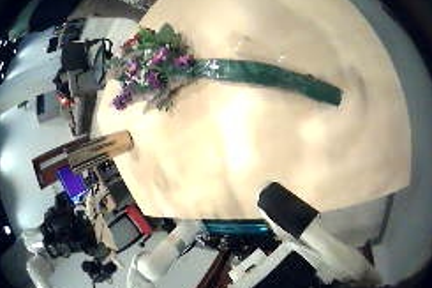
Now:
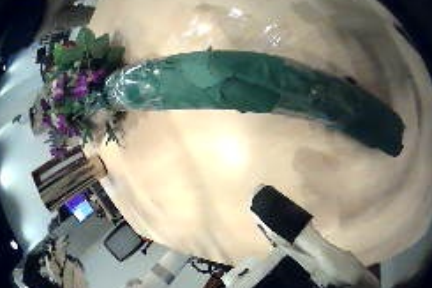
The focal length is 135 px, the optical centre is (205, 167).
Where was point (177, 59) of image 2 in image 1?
[244, 61]
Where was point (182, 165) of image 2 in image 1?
[221, 124]
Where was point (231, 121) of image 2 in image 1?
[257, 95]
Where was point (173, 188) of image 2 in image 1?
[209, 144]
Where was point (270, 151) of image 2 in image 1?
[276, 110]
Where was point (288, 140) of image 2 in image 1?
[285, 104]
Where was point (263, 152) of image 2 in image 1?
[273, 111]
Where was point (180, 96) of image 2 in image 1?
[243, 76]
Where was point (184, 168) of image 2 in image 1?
[222, 126]
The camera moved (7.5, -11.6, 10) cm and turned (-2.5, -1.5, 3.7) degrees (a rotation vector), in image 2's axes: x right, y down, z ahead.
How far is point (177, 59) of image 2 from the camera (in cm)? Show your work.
Same point in image 1: (244, 61)
Lens distortion: too large to triangulate
Depth by eye ≈ 6.9 cm
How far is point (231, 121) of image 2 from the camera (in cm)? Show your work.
Same point in image 1: (257, 95)
Lens distortion: too large to triangulate
Depth by eye ≈ 13.3 cm
